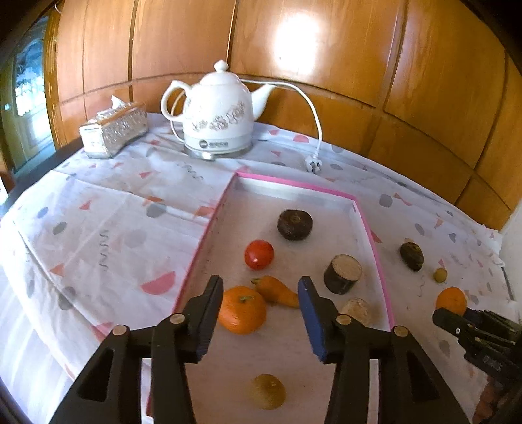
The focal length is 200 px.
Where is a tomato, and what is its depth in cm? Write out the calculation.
Location: (259, 254)
Opposite edges: (243, 255), (274, 255)
Size in pixels = 274 - 243 = 31 px
Actual size: about 3.0 cm
Distance = focal length * actual size / size in pixels = 200 * 3.0 / 31 = 19.4 cm
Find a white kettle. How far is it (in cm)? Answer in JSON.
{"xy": [216, 114], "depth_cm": 30.7}
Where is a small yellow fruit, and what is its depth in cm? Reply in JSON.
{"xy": [268, 391], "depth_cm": 10.1}
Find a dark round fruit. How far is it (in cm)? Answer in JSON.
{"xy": [294, 224], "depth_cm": 22.2}
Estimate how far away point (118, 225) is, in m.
0.22
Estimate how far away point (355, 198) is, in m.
0.27
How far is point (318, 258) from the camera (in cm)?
22.0
